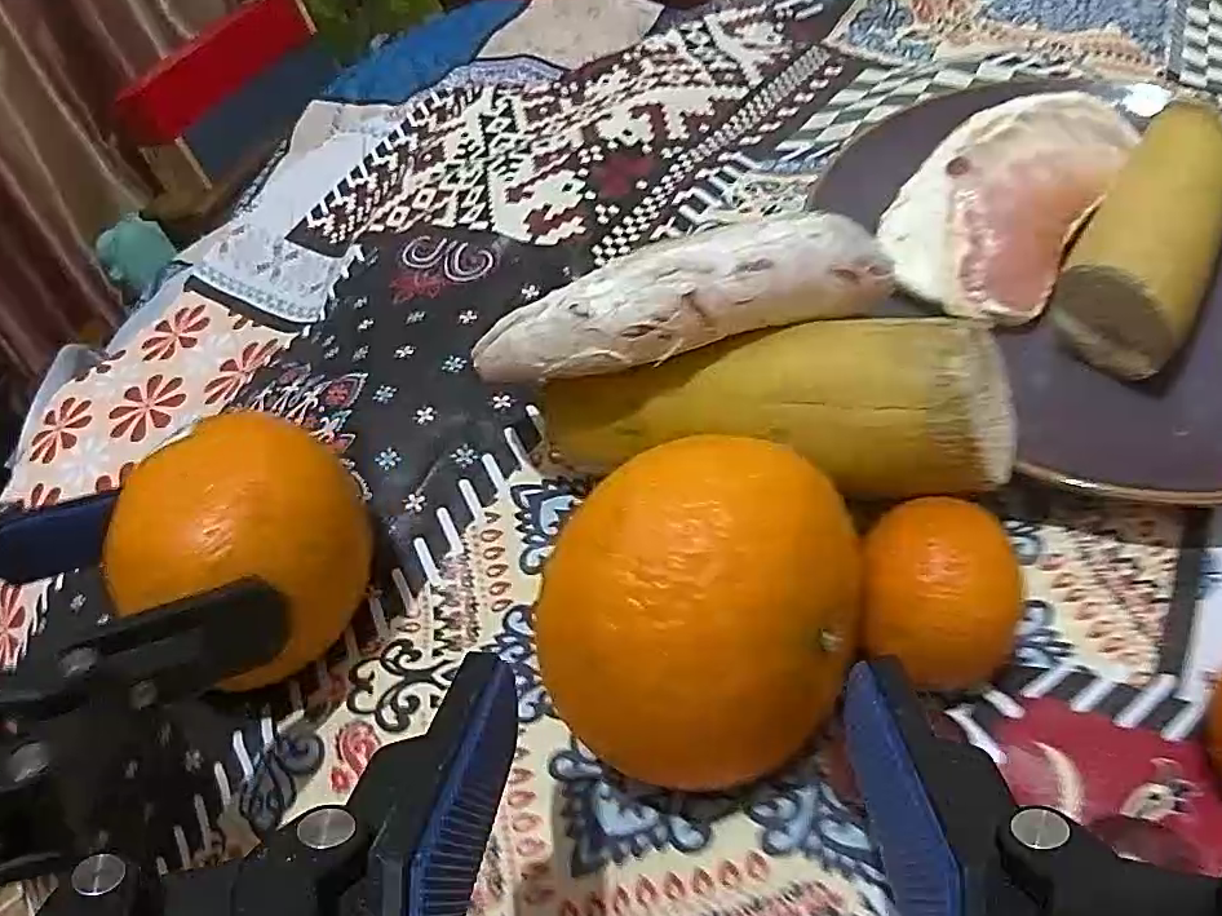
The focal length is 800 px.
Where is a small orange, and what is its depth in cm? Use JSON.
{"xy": [939, 556], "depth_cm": 13.6}
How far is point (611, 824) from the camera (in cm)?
13.6
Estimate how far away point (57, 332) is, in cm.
129.2
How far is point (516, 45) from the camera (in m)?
0.86
